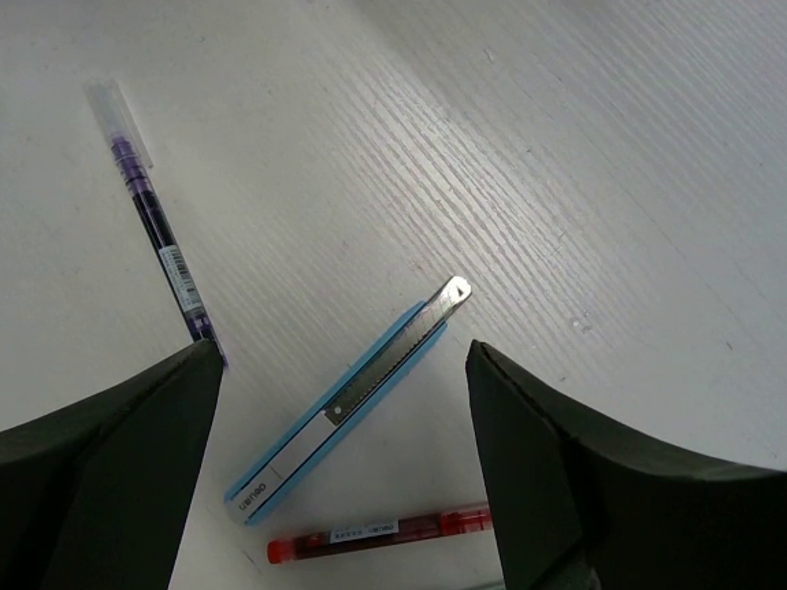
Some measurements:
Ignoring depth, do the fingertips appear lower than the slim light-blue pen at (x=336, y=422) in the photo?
Nope.

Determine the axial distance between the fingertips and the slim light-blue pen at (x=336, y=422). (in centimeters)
Something like 2.1 cm.

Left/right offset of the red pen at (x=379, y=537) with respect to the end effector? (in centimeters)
Should be 1.2 cm right.

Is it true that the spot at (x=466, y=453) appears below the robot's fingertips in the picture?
Yep.

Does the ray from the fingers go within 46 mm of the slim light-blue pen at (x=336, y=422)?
Nope.

